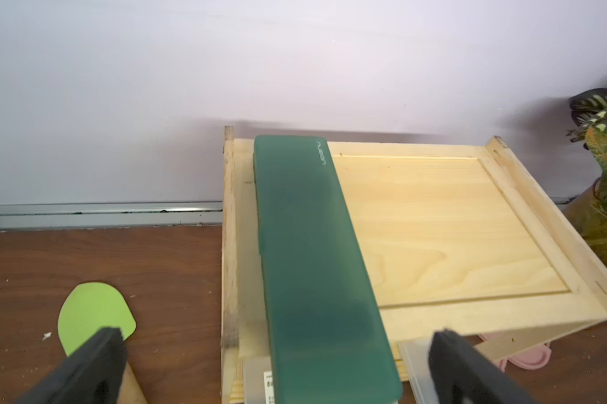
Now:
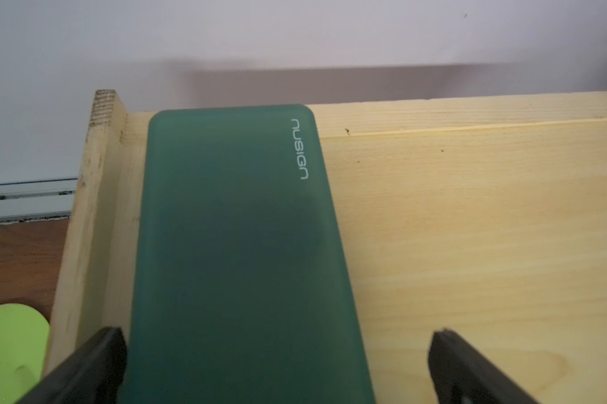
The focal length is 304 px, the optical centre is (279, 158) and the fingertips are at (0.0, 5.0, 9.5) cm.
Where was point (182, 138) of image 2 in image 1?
[270, 145]
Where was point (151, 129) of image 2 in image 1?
[256, 141]
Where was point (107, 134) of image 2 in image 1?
[233, 144]
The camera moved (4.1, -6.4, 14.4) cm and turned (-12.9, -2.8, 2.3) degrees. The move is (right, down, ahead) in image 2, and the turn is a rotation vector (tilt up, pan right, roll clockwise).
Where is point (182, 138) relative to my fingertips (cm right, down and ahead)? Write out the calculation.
Match in image 1: (270, 145)
Lens distortion: small
Without the rotation = (270, 145) rotated by (12.9, 2.8, -2.3) degrees = (283, 75)
Parallax in x = 283 - 182 = 101 px
Pixels from centre = 283 - 279 = 4 px
Depth = (focal length · move right - pixels from centre · move ahead) / parallax = (304 · 4.1 - 4 · 14.4) / 101 = (1246.4 - 57.6) / 101 = 1188.8 / 101 = 11.8 cm
Right of the camera = (x - centre x) · depth / focal length = (182 - 279) · 11.8 / 304 = -3.8 cm
Down from the camera = (y - centre y) · depth / focal length = (138 - 158) · 11.8 / 304 = -0.8 cm
From the fingertips = (right, down, depth) - fingertips = (-3.8, -0.8, 11.8) - (0.0, 5.0, 9.5) = (-3.8, -5.8, 2.3) cm
If I closed now, would that point be between the fingertips? no
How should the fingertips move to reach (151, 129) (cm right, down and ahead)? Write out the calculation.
Match in image 1: (256, 141)
Lens distortion: small
Without the rotation = (256, 141) rotated by (12.9, 2.8, -2.3) degrees = (268, 71)
Parallax in x = 268 - 151 = 117 px
Pixels from centre = 268 - 279 = -11 px
Depth = (focal length · move right - pixels from centre · move ahead) / parallax = (304 · 4.1 - (-11) · 14.4) / 117 = (1246.4 - (-158.4)) / 117 = 1404.8 / 117 = 12.0 cm
Right of the camera = (x - centre x) · depth / focal length = (151 - 279) · 12.0 / 304 = -5.1 cm
Down from the camera = (y - centre y) · depth / focal length = (129 - 158) · 12.0 / 304 = -1.1 cm
From the fingertips = (right, down, depth) - fingertips = (-5.1, -1.1, 12.0) - (0.0, 5.0, 9.5) = (-5.1, -6.1, 2.5) cm
If I closed now, would that point be between the fingertips? no
